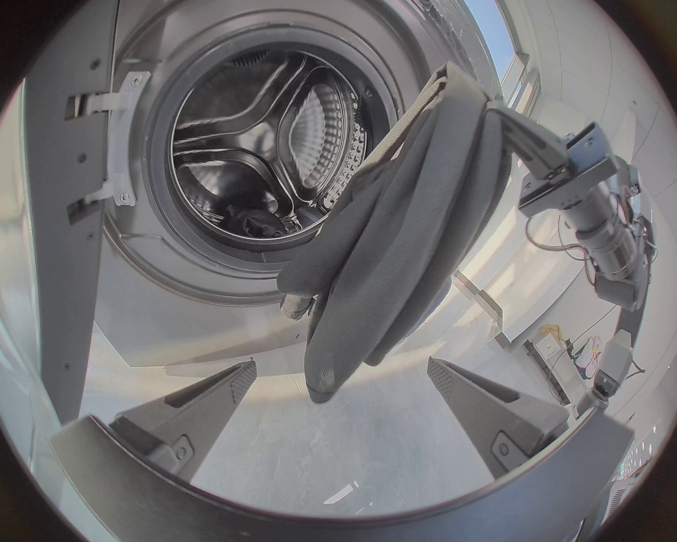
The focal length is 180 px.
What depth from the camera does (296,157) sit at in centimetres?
43.8

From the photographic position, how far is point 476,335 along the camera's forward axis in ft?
3.863

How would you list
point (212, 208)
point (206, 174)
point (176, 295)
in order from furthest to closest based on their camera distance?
point (212, 208), point (206, 174), point (176, 295)

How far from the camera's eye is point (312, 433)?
1.154 ft

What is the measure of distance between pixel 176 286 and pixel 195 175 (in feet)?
1.008

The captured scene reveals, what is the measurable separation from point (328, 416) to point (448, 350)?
30.62 inches

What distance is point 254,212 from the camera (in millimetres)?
351

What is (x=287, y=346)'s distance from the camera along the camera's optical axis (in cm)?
51.3

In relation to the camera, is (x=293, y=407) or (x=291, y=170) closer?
(x=293, y=407)

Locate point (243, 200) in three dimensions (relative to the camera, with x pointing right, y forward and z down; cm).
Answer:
(-26.3, 45.5, -19.5)

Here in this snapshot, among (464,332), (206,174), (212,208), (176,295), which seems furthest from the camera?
(464,332)

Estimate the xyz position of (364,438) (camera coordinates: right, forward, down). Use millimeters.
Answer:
(70, 383, 453)

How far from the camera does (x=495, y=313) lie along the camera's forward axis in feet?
6.170

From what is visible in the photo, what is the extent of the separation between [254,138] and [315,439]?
2.383 ft

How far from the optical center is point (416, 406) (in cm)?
52.2

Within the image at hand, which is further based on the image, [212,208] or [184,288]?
[212,208]

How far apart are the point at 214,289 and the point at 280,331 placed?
0.708 feet

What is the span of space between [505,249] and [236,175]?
2597 mm

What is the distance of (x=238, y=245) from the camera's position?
277 millimetres

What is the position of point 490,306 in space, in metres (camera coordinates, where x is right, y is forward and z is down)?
(2.036, 1.987, 0.476)

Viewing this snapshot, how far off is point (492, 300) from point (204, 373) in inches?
114.45

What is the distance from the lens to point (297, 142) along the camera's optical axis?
16.01 inches

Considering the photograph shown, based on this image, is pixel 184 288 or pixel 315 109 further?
pixel 315 109
